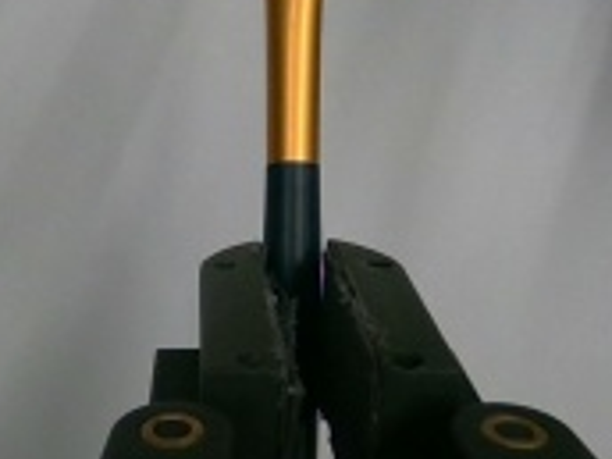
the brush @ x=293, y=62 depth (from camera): 9cm.
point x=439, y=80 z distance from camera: 19cm.
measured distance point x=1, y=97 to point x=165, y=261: 6cm.
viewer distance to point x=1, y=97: 18cm.
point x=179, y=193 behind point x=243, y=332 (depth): 10cm.
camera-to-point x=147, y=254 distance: 17cm.
